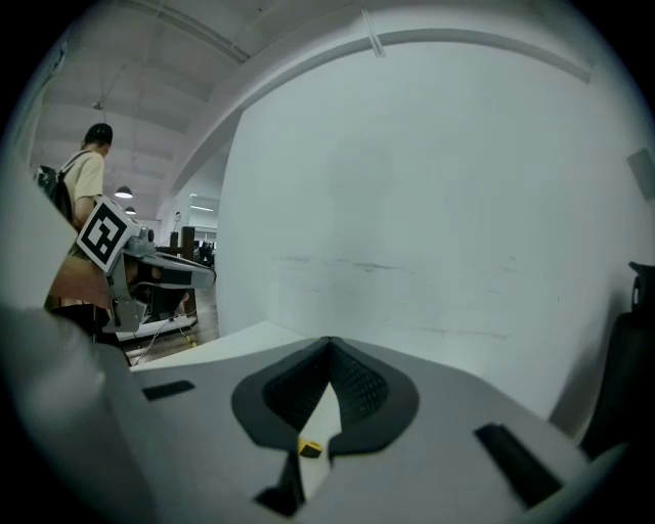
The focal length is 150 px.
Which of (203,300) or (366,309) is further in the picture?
(203,300)

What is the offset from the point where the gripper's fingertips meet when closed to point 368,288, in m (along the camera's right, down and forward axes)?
(0.119, 0.024, 0.330)

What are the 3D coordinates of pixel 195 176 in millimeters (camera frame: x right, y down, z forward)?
(-3731, -2367, 3168)

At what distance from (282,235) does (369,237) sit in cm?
34.3

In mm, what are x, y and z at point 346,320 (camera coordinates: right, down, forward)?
(51, 187, 470)

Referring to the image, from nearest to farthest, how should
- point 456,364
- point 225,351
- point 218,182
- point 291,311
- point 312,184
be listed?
point 456,364
point 225,351
point 312,184
point 291,311
point 218,182

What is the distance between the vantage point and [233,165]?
32.20 inches

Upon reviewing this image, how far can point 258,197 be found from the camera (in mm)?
673

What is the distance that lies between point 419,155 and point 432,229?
223 mm

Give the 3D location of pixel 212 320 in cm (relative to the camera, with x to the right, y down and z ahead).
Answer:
(-177.3, 89.1, 191.4)

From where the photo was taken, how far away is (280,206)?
599 millimetres

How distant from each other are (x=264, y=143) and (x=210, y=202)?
4628 mm

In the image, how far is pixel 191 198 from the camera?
3.306m

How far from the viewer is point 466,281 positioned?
1.032ft

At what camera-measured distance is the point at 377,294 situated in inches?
16.74

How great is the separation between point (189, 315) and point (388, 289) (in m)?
2.428

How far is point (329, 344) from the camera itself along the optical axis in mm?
103

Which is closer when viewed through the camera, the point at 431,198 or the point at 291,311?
the point at 431,198

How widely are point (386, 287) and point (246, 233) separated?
68.9 centimetres

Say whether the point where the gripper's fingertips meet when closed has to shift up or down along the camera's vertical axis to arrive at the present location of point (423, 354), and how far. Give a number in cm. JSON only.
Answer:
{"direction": "down", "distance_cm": 20.9}

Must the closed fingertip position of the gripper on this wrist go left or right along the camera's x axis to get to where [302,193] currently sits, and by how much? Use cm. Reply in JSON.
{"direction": "left", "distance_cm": 9.7}

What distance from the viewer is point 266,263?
0.643m

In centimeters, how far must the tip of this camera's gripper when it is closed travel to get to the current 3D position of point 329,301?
39.9

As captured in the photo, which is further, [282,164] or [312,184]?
[282,164]

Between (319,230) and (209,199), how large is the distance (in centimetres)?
505.5

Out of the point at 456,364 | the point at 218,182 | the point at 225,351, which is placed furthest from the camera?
the point at 218,182

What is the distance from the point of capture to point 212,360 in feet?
1.099
